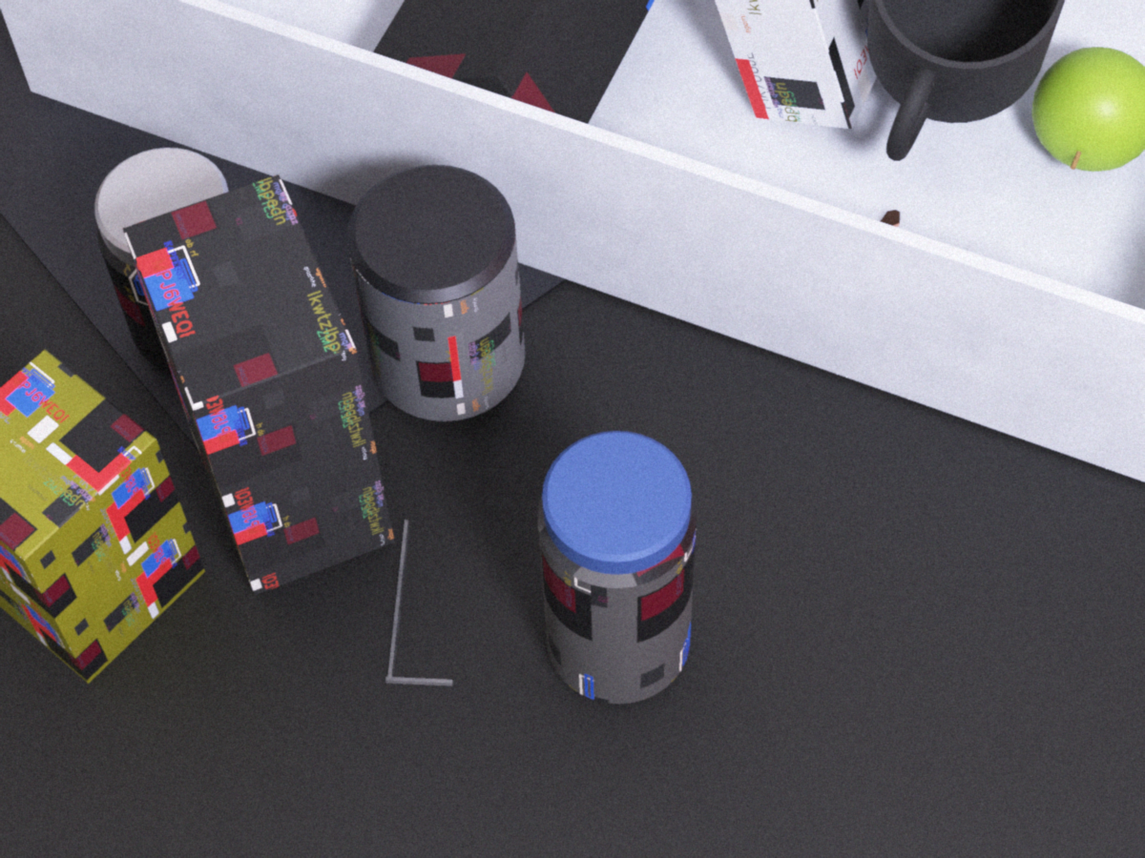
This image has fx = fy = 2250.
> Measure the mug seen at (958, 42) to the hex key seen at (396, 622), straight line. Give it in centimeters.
approx. 39.6 cm
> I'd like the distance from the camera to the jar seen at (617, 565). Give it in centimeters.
approx. 87.4 cm
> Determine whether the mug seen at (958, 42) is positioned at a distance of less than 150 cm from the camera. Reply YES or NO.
YES
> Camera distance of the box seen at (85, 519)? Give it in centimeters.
approx. 91.5 cm
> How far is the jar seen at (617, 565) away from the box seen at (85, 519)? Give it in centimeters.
approx. 22.0 cm
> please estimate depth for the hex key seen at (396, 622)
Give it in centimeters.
approx. 101.1 cm
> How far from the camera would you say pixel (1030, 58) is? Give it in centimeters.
approx. 102.7 cm
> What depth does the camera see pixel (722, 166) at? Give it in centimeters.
approx. 113.0 cm
